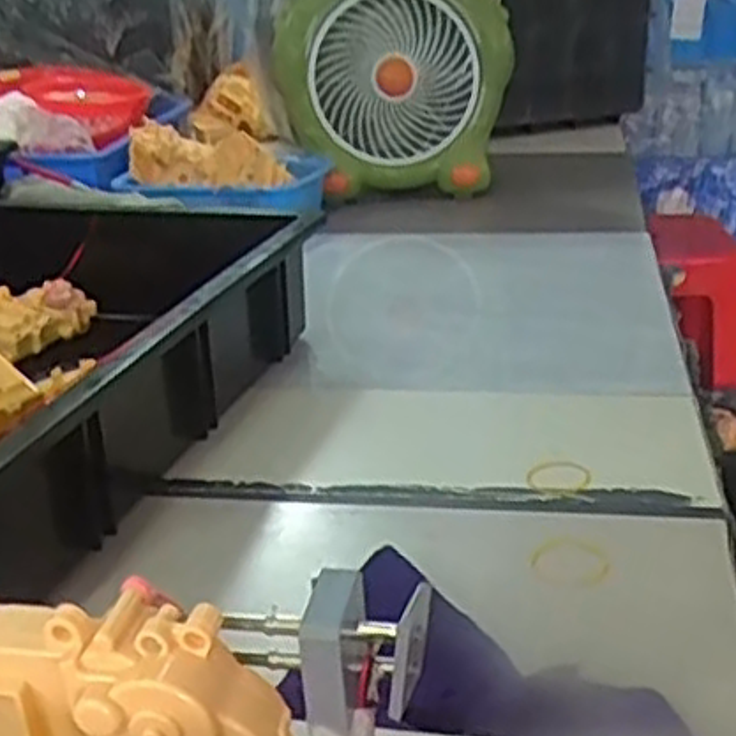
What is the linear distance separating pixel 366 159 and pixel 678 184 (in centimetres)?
160.4

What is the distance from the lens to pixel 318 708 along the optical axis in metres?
0.256

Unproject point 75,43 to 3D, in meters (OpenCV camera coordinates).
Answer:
(-0.392, -0.433, 1.467)

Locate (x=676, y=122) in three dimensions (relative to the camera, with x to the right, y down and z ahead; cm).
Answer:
(74.5, -59.0, 260.2)

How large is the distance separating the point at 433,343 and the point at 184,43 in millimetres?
941

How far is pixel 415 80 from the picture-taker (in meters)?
1.185

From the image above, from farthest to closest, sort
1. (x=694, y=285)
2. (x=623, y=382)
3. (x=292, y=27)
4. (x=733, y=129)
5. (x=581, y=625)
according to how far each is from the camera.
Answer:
(x=733, y=129) → (x=694, y=285) → (x=292, y=27) → (x=623, y=382) → (x=581, y=625)

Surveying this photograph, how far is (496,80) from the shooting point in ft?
4.028

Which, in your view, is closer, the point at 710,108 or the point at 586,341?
the point at 586,341

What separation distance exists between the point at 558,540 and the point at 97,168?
0.809 m

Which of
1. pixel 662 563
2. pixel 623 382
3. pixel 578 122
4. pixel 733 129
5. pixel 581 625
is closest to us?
pixel 581 625

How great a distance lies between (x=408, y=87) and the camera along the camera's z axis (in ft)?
3.876

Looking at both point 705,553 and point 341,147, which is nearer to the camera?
point 705,553

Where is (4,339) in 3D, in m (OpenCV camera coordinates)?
(-0.260, -0.020, 0.770)

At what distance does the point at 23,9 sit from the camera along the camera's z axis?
4.810 ft

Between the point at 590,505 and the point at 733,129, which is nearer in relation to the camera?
the point at 590,505

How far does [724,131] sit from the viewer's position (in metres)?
2.517

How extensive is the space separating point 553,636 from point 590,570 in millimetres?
67

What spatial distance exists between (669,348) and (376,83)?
0.541 meters

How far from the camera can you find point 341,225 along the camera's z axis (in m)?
1.163

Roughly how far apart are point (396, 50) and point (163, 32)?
421 millimetres

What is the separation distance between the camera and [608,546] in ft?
1.749

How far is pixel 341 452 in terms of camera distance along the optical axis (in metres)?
0.729
